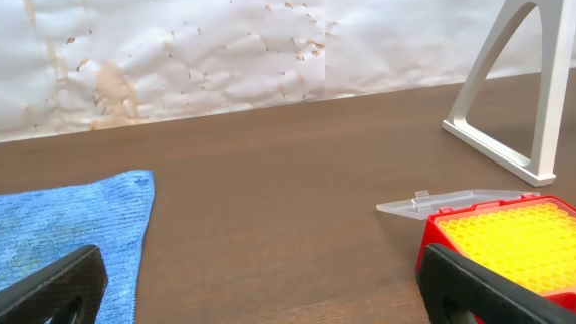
forward reach from fingertips to the blue cloth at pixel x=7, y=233:
0.187 m
side offset from the gripper to the blue cloth:
0.286 m to the left
